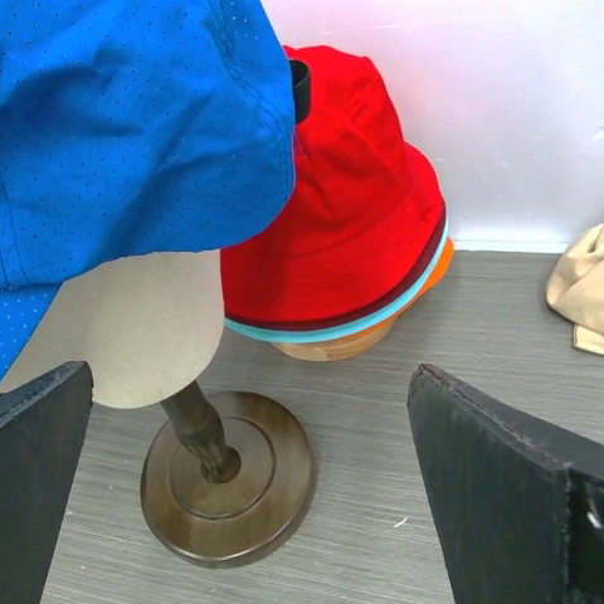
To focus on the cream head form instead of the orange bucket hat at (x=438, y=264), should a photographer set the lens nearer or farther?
nearer

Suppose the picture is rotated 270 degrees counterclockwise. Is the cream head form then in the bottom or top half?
top

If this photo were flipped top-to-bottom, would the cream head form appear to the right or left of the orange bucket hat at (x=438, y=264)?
left

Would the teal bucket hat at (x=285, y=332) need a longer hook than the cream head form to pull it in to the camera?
yes

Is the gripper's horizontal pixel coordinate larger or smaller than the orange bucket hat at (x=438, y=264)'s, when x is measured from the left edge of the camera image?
smaller

